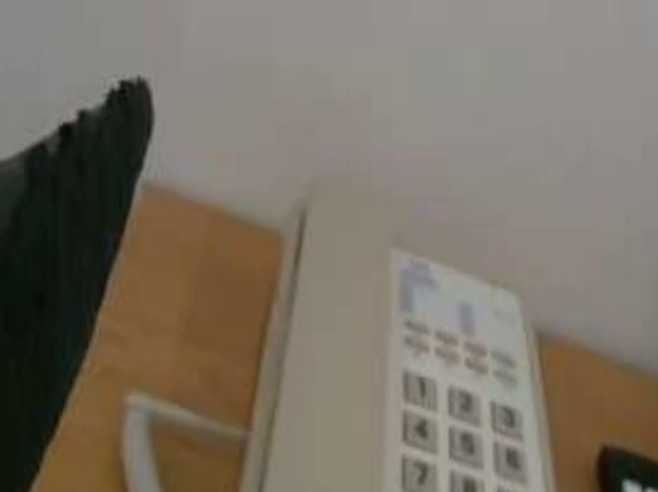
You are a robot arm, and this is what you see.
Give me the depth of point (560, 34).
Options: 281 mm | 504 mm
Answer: 504 mm
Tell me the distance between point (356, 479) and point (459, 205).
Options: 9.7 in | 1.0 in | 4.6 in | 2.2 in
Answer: 9.7 in
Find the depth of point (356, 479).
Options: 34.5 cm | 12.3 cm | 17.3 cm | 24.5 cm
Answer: 34.5 cm
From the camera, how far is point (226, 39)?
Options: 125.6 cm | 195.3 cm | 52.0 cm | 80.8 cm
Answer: 52.0 cm
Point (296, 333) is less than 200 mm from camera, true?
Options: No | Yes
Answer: No
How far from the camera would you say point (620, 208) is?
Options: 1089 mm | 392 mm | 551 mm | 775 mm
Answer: 551 mm
